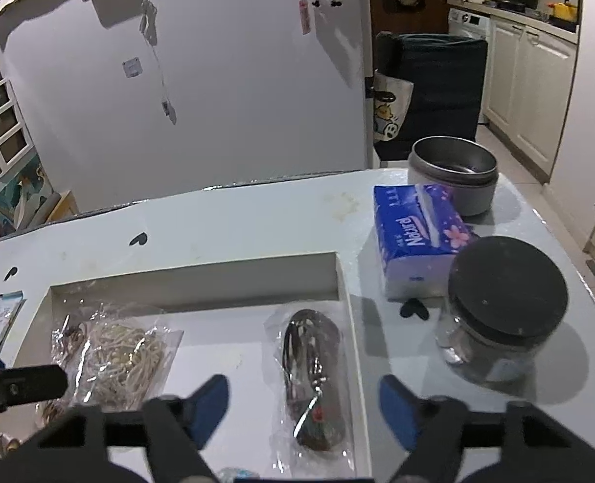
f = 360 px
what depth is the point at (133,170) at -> 115.0 cm
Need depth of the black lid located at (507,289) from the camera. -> 22.5 cm
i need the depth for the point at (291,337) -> 28.6 cm
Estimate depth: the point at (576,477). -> 4.0 cm
